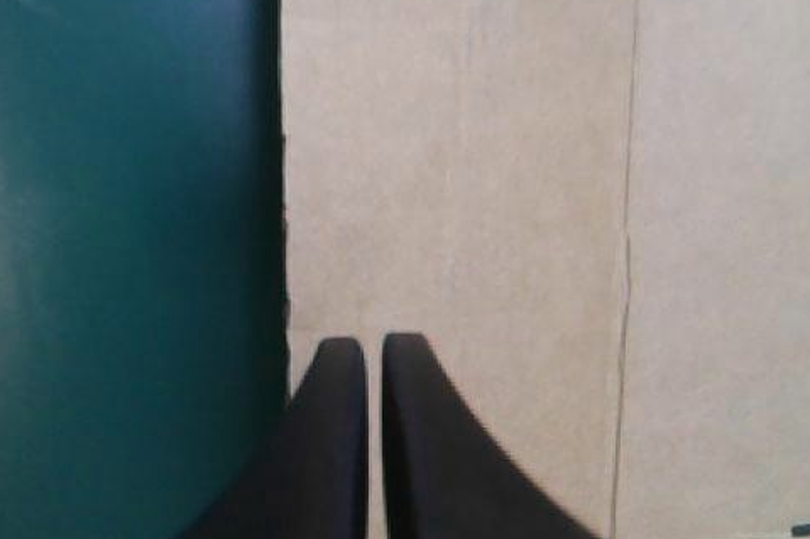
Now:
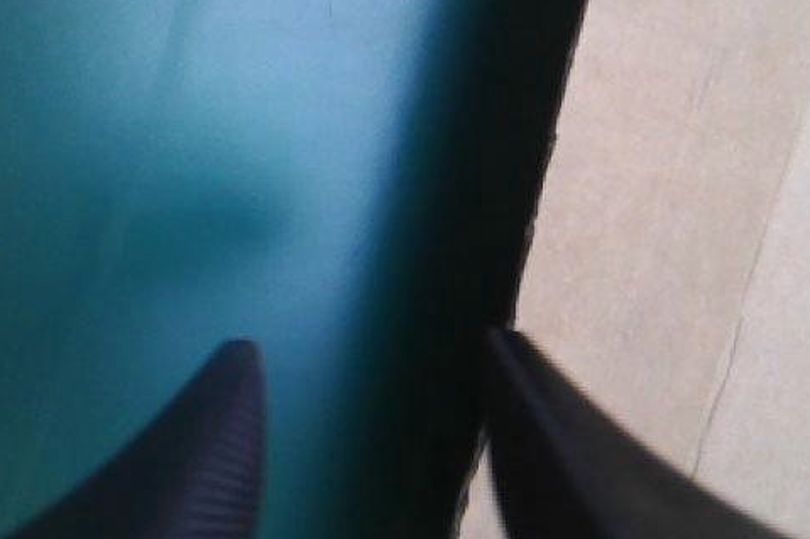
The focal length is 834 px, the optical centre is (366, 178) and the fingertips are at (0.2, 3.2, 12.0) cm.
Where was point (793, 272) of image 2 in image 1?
[678, 184]
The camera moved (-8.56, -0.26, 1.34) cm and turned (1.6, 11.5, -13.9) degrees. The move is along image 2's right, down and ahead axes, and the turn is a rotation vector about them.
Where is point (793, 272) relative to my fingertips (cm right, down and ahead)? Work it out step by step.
Match in image 1: (678, 184)
Lens distortion: small
With the camera's turn undone = (678, 184) rotated by (-1.6, -11.5, 13.9) degrees = (488, 258)
Parallax in x = 488 - 793 = -305 px
Pixels from centre = 488 - 366 = 122 px
Depth = (focal length * move right - pixels from centre * move ahead) / parallax = (834 * (-8.56) - 122 * 1.34) / (-305) = (-7139.04 - 163.48) / (-305) = -7302.52 / (-305) = 23.9 cm
Right of the camera = (x - centre x) * depth / focal length = (793 - 366) * 23.9 / 834 = 12.2 cm
Down from the camera = (y - centre y) * depth / focal length = (272 - 178) * 23.9 / 834 = 2.7 cm
Offset = (right, down, depth) - fingertips = (12.2, 2.7, 23.9) - (0.2, 3.2, 12.0) = (12.0, -0.5, 11.9) cm
Between the fingers? no
